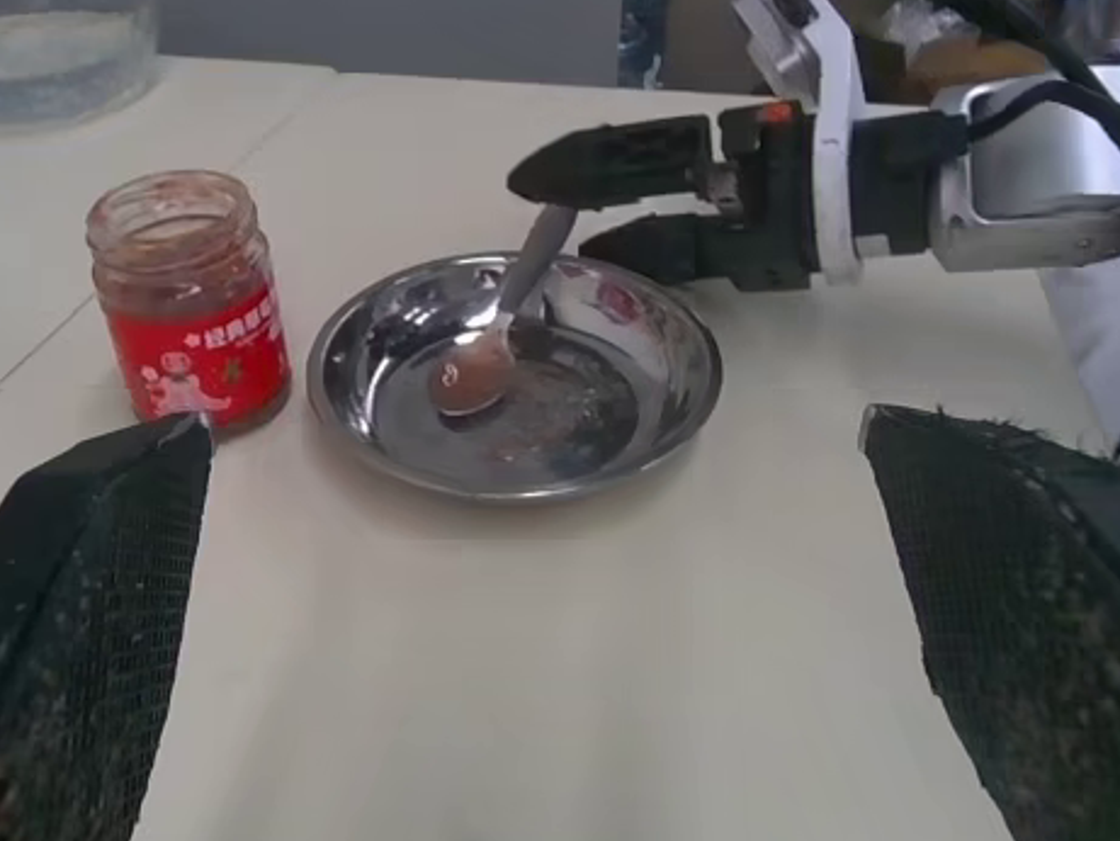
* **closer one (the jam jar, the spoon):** jam jar
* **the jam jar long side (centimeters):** 8.5
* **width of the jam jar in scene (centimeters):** 5.3
